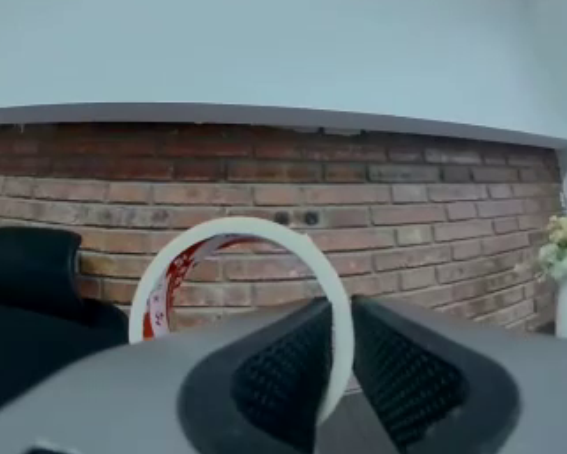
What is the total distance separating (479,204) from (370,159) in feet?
1.304

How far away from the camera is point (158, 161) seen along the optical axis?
0.633 meters

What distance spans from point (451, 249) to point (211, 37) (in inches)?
33.18

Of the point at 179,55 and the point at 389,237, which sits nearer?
the point at 179,55

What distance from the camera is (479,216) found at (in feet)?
2.267

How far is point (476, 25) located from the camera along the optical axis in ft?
1.933

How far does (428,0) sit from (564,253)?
87.7 centimetres

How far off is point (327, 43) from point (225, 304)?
66.7 centimetres

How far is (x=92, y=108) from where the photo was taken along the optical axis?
1.700 ft

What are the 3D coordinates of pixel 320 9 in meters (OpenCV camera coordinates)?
(0.076, -0.557, 0.541)

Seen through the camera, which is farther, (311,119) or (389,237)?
(389,237)

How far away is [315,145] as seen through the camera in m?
0.664

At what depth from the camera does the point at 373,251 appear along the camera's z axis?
66.0 cm

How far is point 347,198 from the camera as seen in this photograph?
0.662m

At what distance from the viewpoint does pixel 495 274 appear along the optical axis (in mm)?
684

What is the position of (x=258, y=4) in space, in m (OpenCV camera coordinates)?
(-0.086, -0.547, 0.530)

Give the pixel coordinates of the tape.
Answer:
[244, 230]

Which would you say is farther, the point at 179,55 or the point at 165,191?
the point at 165,191
